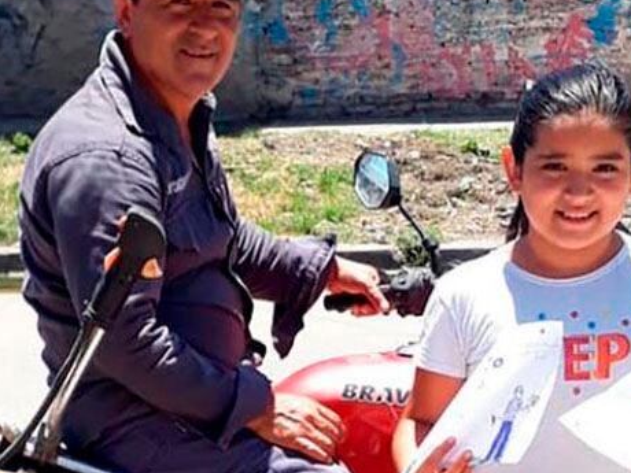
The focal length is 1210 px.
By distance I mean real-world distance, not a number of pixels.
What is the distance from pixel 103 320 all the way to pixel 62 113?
0.48 meters

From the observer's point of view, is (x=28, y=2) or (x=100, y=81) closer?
(x=100, y=81)

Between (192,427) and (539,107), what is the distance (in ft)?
2.56

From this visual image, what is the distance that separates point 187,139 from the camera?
2.20 metres

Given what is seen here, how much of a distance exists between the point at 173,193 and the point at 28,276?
0.31 metres

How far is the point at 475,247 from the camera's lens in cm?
754

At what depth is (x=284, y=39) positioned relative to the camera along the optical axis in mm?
11784

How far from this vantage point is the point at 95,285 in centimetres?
190

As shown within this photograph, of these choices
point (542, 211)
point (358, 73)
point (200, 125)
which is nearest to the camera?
point (542, 211)

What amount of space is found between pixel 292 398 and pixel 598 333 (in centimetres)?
57

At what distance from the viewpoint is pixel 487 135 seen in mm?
10583

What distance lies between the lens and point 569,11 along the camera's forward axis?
11.8 m

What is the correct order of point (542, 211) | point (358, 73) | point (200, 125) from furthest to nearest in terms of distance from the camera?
point (358, 73), point (200, 125), point (542, 211)

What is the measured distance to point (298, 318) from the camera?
2.68m

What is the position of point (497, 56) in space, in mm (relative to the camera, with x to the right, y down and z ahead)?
(1787, -1769, 11928)

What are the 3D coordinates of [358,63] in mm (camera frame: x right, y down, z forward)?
(424, -1696, 11857)

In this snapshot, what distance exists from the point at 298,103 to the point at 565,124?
33.2ft

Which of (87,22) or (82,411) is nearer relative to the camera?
(82,411)

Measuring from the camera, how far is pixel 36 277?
2080mm

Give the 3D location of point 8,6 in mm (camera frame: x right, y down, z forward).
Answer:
(-3057, -2298, 11937)

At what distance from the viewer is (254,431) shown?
6.93ft

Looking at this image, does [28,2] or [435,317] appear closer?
[435,317]

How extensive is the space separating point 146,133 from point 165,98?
0.14m
